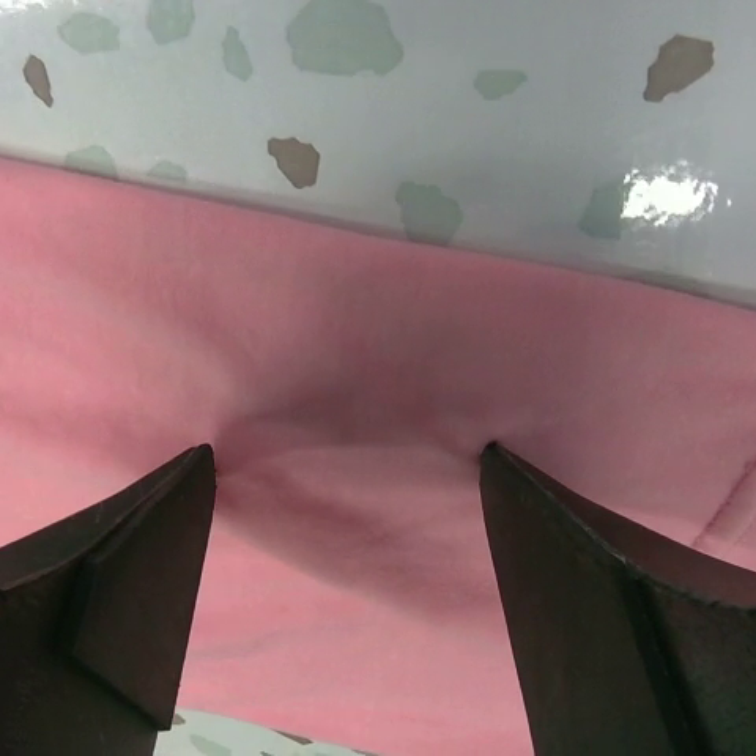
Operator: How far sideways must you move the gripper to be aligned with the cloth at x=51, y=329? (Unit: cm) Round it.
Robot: Around 7 cm left.
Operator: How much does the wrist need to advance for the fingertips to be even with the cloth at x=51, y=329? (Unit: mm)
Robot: That'd be 23 mm.
